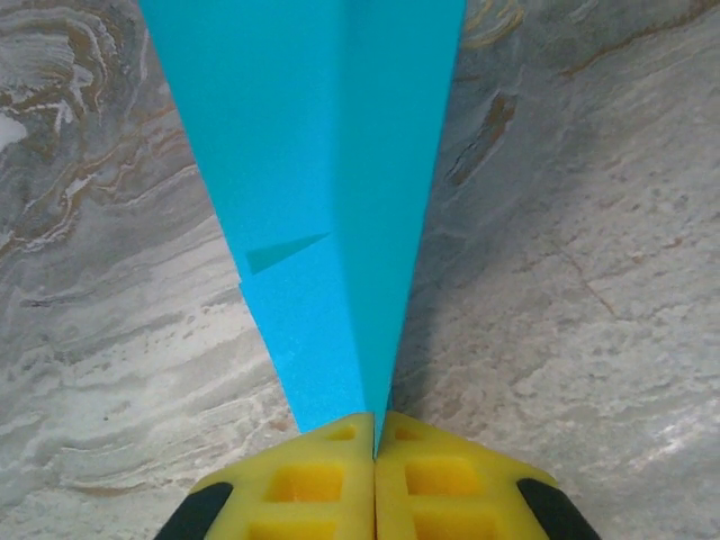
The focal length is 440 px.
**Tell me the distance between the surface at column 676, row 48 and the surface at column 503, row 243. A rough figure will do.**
0.06m

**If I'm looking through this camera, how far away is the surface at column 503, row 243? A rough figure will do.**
0.10m

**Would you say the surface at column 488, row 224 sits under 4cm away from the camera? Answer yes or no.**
No

